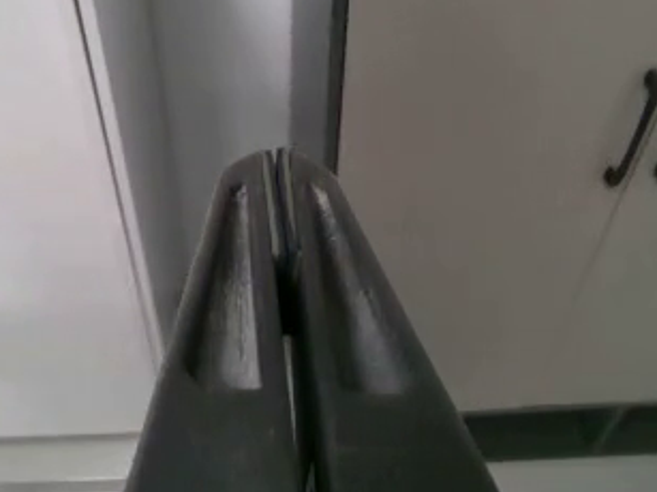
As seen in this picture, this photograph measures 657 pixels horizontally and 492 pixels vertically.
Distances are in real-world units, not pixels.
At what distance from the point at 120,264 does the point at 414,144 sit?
33.8cm

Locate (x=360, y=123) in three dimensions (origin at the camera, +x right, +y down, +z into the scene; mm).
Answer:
(28, -115, 661)

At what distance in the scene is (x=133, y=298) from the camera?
81.7 cm

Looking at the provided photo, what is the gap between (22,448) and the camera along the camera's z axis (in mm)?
1028

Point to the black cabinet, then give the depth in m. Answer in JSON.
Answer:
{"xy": [572, 108], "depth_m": 0.694}

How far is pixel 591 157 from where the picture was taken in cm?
75.3

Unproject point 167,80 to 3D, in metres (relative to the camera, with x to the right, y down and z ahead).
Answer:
(-0.220, -0.228, 0.942)

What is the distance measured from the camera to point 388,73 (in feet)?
2.045

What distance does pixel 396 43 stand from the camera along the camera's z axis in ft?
1.967

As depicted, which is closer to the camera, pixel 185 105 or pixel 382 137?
pixel 382 137

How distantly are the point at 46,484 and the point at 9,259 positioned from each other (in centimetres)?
43.2

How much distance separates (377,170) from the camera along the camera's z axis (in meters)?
0.715

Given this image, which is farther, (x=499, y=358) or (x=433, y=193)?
(x=499, y=358)

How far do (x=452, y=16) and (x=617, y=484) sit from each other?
822mm

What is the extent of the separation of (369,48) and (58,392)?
66.0cm

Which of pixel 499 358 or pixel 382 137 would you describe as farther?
pixel 499 358

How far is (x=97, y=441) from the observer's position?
1055 millimetres

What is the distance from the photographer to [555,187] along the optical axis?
78.2 centimetres
